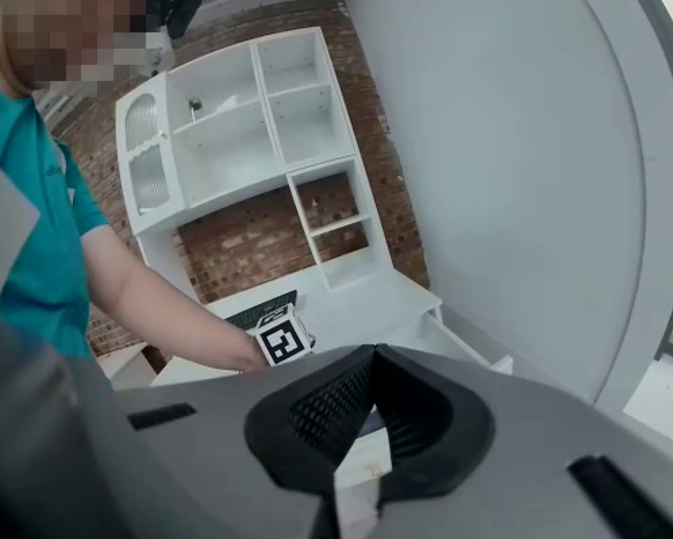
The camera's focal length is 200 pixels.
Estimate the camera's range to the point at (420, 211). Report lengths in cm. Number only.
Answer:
102.9
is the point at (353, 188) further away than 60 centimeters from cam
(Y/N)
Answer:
Y
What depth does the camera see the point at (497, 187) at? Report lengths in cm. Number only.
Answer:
48.0
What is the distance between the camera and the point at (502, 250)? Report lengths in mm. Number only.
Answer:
564
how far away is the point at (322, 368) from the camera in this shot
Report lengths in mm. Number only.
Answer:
88
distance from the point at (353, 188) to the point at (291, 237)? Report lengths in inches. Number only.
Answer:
16.3
